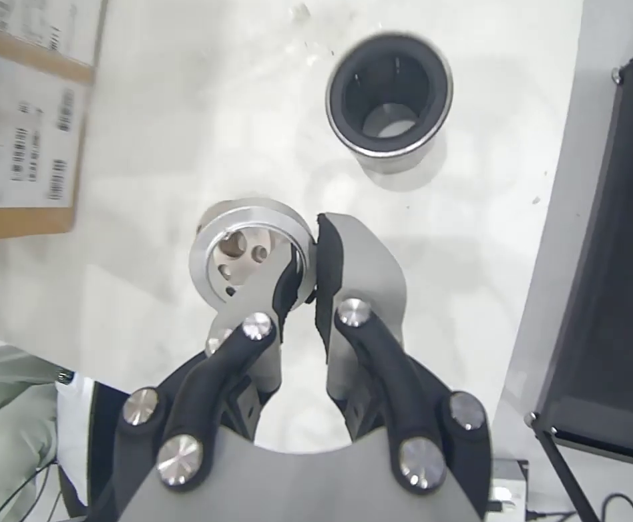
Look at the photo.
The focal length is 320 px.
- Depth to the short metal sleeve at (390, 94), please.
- 163 mm
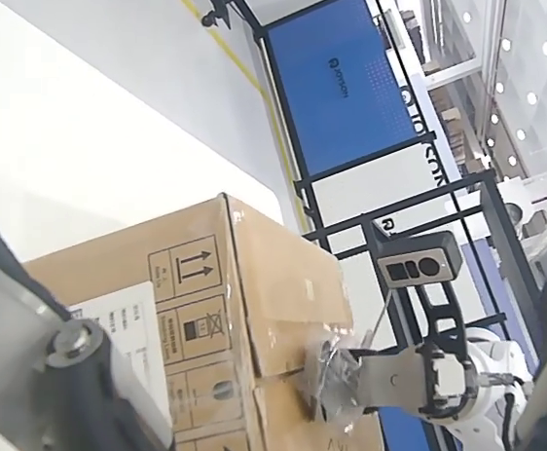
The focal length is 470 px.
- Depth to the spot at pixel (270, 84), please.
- 4103 mm
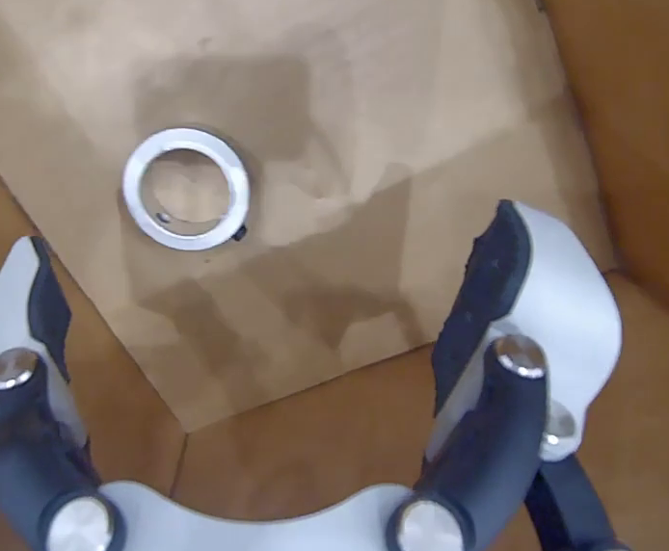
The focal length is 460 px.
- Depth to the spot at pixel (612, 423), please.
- 164 mm
